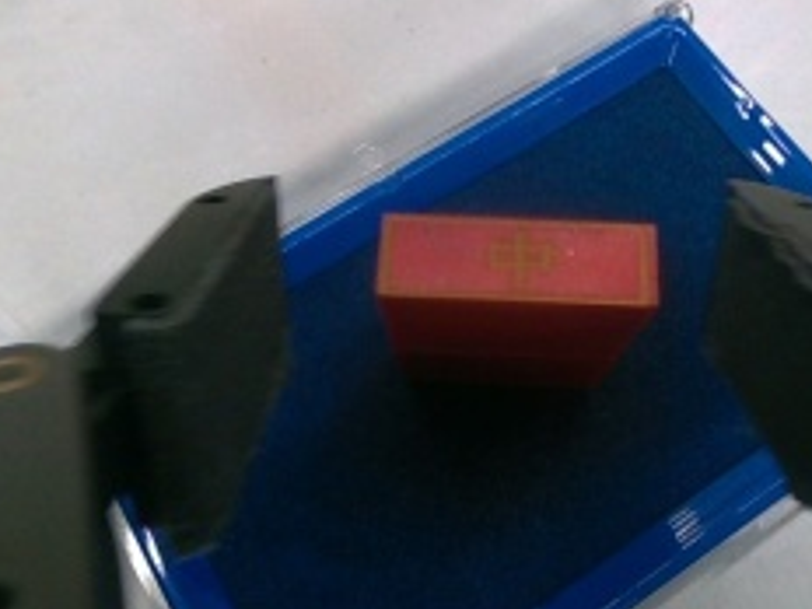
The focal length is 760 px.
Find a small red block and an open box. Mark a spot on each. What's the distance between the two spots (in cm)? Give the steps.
Small red block: at (519, 292), depth ≈ 9.3 cm
Open box: at (460, 568), depth ≈ 11.8 cm
Offset across the image ≈ 4.3 cm
Depth offset = 11.8 - 9.3 = 2.5 cm
Straight-line distance = sqrt(offset across the image^2 + depth offset^2) = sqrt(4.3^2 + 2.5^2) = 5.0 cm
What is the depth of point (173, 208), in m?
0.156
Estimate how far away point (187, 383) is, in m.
0.075
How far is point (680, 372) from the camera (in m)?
0.127
